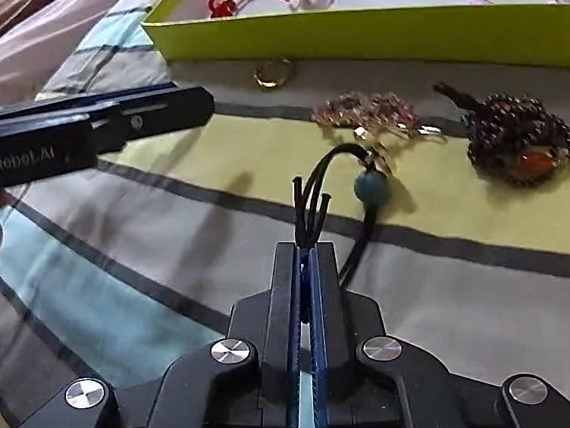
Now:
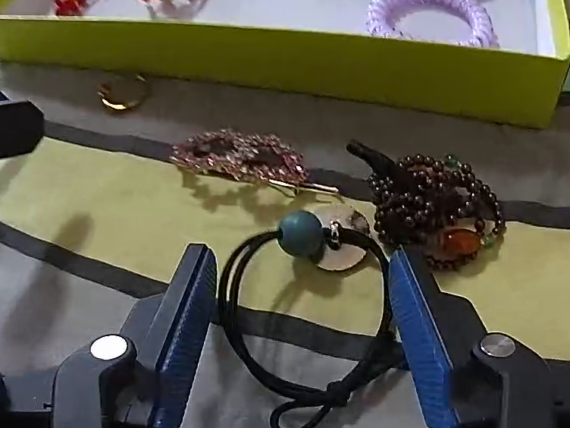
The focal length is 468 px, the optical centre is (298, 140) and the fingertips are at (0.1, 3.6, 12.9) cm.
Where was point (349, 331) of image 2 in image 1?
[443, 235]
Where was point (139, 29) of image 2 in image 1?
[282, 21]
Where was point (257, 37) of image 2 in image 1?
[374, 17]
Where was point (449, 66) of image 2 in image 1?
[521, 22]
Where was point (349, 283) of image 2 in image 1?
[446, 199]
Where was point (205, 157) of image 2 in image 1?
[338, 113]
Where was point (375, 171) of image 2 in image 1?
[466, 111]
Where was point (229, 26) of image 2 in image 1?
[351, 10]
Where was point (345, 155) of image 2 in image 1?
[444, 101]
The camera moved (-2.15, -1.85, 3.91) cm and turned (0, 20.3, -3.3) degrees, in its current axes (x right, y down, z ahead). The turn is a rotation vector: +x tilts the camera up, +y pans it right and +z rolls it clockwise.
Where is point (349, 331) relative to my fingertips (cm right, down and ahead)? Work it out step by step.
Match in image 1: (443, 235)
Lens distortion: noticeable, but triangulation still works here
Corrected for the turn = (443, 235) rotated by (0, -20.3, 3.3) degrees = (267, 234)
Shift in y = 234 - 331 = -97 px
Pixels from centre = 234 - 140 = 94 px
Depth = (focal length * move down - pixels from centre * move ahead) / shift = (468 * (-1.85) - 94 * 3.91) / (-97) = (-865.8 - 367.54) / (-97) = -1233.34 / (-97) = 12.7 cm
Right of the camera: about 1.5 cm
Down from the camera: about 5.5 cm
From the fingertips = (right, down, depth) - fingertips = (1.5, 5.5, 12.7) - (0.1, 3.6, 12.9) = (1.4, 1.9, -0.2) cm
Is that point where the fingertips would close? maybe
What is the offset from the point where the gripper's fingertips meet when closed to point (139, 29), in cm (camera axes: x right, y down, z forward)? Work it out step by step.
Match in image 1: (282, 21)
Lens distortion: too large to triangulate
Depth by eye: about 17.1 cm
Right of the camera: about -6.2 cm
Down from the camera: about -4.3 cm
From the fingertips = (right, down, depth) - fingertips = (-6.2, -4.3, 17.1) - (0.1, 3.6, 12.9) = (-6.3, -7.9, 4.2) cm
Is that point where the fingertips would close? no
